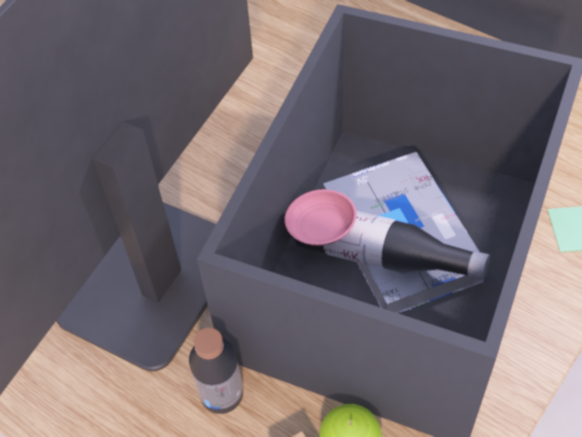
I'm trying to figure out if the monitor at (47,189) or the tile at (579,228) is closer to the camera. Which?
=> monitor
From where this photo was taken, how far away is point (142,345)? Measure in cm.
=> 103.6
Could you estimate how far the bottle at (402,249) is from the camera? Measure in cm.
=> 100.0
Distance between the bowl at (320,217) and point (439,290) please
Measure in cm.
=> 16.9
So how far away from us is the bowl at (320,217) in this picture? Measure in cm.
=> 104.1
does point (104,32) exceed 50cm in distance from the camera
True or false?
=> true
Could you estimate how far point (106,286) is from the camera? Measure in cm.
=> 108.7
